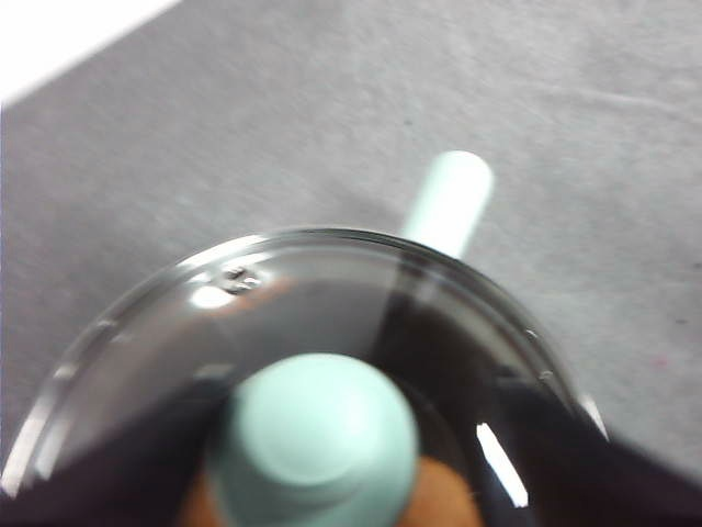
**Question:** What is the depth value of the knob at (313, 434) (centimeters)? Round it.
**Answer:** approximately 10 centimeters

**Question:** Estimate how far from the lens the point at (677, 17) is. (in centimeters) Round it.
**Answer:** approximately 53 centimeters

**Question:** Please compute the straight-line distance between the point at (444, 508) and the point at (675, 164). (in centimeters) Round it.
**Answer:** approximately 38 centimeters

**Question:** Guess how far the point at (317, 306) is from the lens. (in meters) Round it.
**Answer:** approximately 0.17 meters

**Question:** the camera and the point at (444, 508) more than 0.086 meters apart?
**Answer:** yes

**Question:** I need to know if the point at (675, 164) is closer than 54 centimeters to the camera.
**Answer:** yes

